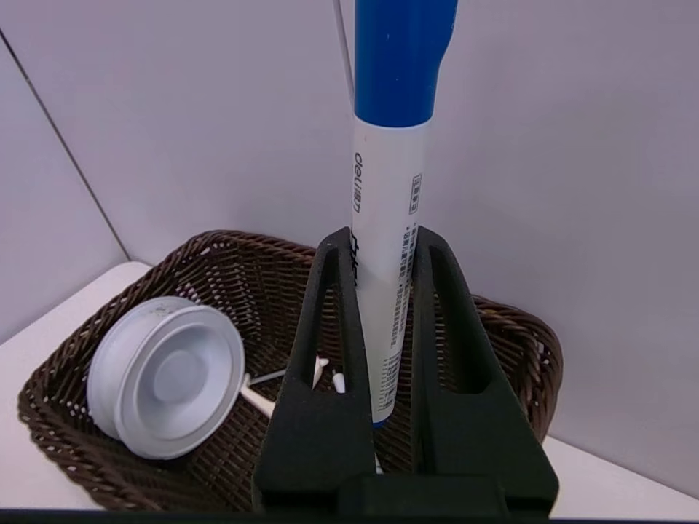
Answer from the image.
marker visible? yes
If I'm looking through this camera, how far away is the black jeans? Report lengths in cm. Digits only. black jeans not found
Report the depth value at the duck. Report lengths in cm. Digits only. no duck in view
